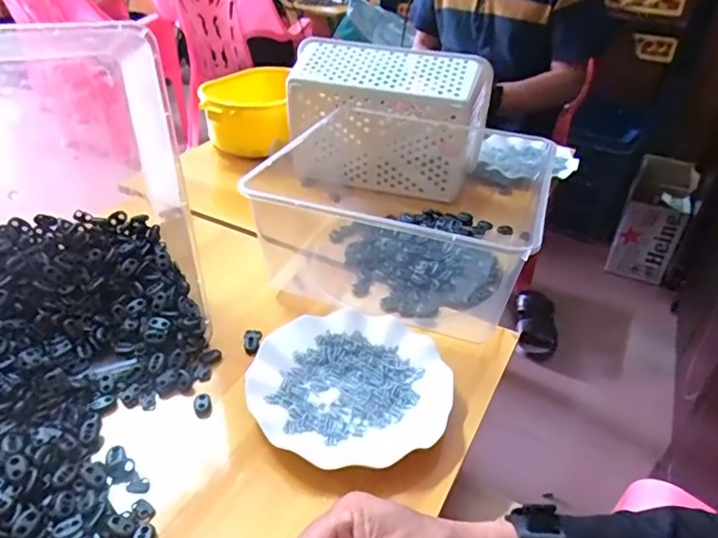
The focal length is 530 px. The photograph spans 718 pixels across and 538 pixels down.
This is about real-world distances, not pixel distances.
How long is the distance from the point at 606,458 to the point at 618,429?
4.03 inches

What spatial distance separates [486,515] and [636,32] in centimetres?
140.5

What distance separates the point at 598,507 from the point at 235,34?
1719 mm

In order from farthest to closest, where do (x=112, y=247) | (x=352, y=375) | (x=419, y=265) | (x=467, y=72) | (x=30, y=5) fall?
(x=30, y=5) → (x=467, y=72) → (x=419, y=265) → (x=112, y=247) → (x=352, y=375)

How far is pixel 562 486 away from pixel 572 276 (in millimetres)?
677

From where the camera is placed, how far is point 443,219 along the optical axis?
75.5 cm

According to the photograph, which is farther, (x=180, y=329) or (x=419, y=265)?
(x=419, y=265)

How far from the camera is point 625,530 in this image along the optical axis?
0.342 metres

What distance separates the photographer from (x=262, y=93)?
102.5cm

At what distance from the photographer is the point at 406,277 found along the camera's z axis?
2.124 feet

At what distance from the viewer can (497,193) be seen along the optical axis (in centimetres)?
88.5

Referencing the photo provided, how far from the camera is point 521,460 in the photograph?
3.442 feet

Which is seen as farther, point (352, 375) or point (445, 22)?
point (445, 22)

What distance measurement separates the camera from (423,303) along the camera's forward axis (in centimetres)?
61.4

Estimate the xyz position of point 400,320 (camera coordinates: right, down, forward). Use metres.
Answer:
(0.044, 0.055, 0.569)

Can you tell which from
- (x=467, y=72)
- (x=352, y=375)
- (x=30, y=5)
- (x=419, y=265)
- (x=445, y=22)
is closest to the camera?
(x=352, y=375)

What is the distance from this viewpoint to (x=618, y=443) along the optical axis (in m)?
1.126

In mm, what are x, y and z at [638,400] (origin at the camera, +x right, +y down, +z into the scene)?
(650, 306, 1242)

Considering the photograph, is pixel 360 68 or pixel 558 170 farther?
pixel 558 170

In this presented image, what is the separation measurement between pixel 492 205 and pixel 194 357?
0.582m

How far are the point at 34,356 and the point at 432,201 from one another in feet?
1.905

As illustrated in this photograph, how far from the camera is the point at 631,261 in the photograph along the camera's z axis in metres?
1.558

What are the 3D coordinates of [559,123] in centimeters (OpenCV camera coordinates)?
(54.1, -39.4, 144.2)
